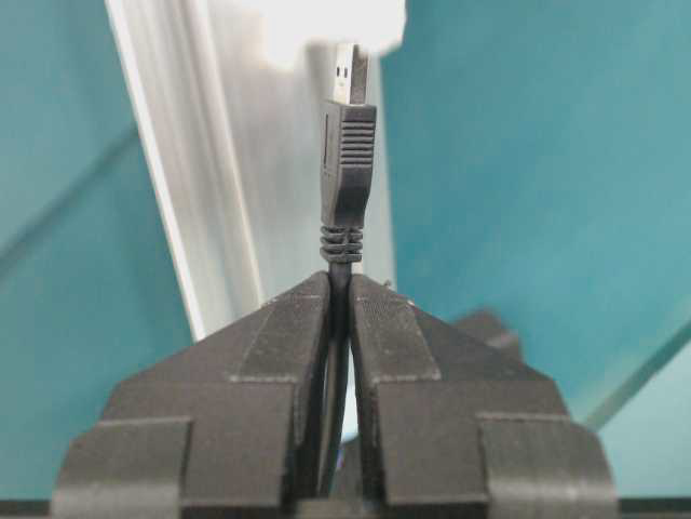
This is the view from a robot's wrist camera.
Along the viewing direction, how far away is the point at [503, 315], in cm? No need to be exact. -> 28 cm.
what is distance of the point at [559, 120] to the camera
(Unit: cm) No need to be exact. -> 24 cm.
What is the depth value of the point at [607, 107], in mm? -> 247 mm.
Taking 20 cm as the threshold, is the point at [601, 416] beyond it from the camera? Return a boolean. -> True
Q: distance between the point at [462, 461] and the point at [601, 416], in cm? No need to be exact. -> 28 cm.
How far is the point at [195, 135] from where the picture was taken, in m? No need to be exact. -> 0.18 m.
